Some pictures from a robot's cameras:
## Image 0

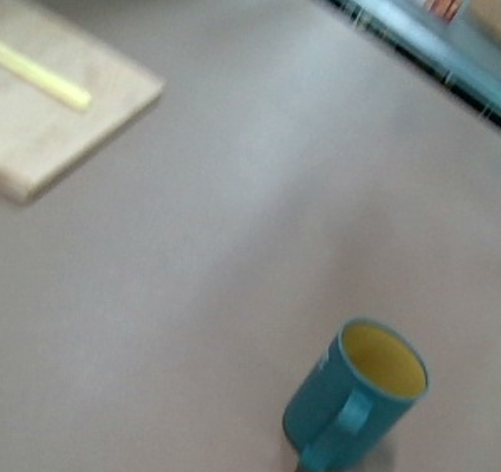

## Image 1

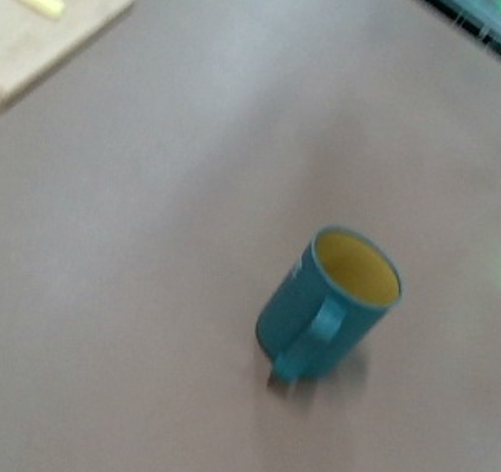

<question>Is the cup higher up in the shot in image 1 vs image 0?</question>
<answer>yes</answer>
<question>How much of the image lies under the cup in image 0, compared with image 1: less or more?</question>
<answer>less</answer>
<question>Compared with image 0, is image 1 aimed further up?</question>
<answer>no</answer>
